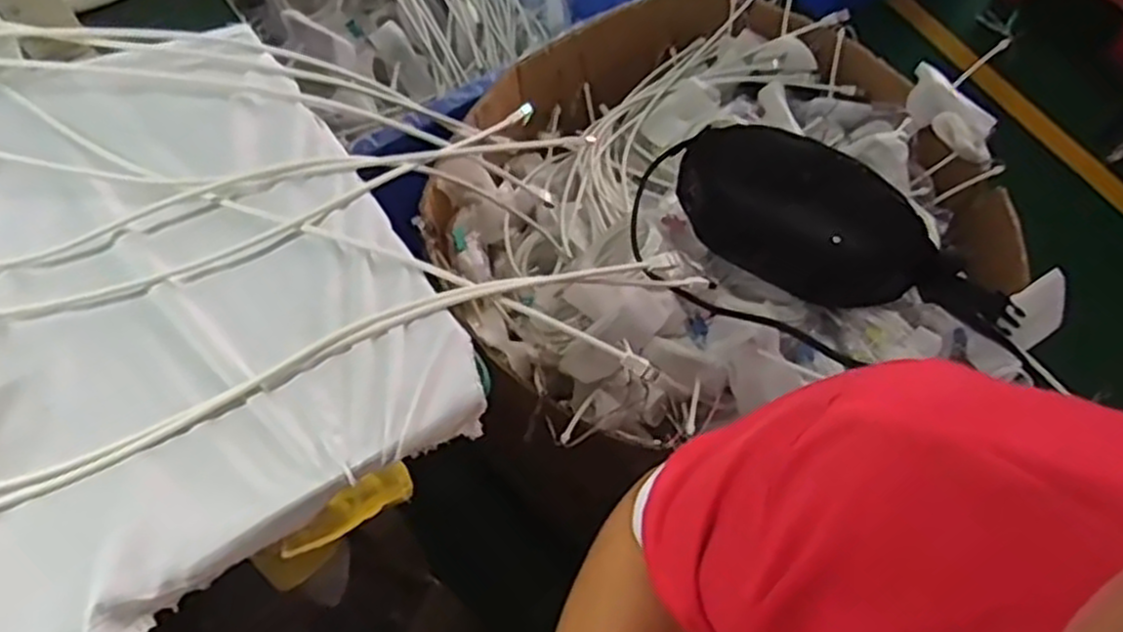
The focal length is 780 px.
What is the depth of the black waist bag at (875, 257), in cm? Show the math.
Edges: (676, 184), (1028, 360)
Real size ≈ 37.7 cm
Size in the image = √((1028 − 676)² + (360 − 184)²) = 394 px
Distance = focal length × real size ÷ size in the image = 780 × 37.7 ÷ 394 = 74.6 cm
